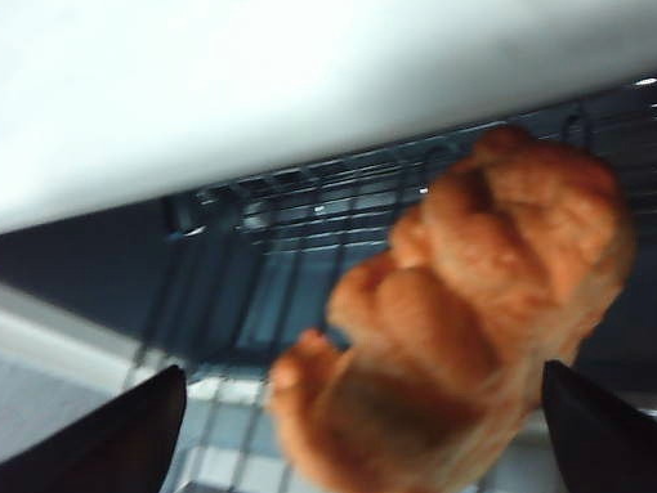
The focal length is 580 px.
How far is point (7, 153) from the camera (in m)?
0.103
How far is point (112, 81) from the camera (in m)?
0.084
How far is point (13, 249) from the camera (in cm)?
23.7
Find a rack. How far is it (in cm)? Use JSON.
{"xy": [277, 234], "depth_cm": 32.4}
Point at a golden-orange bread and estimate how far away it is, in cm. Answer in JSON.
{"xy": [503, 269], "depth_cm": 12.7}
